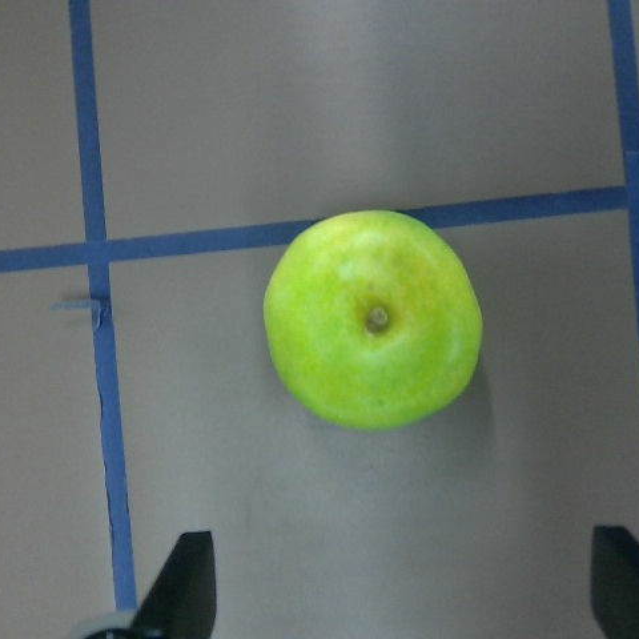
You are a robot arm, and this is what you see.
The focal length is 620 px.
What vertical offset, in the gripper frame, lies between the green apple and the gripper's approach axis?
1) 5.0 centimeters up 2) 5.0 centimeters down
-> 1)
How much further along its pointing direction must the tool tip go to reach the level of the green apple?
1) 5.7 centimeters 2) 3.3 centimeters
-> 1)
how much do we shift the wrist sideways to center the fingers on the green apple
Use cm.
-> 0.4 centimeters left
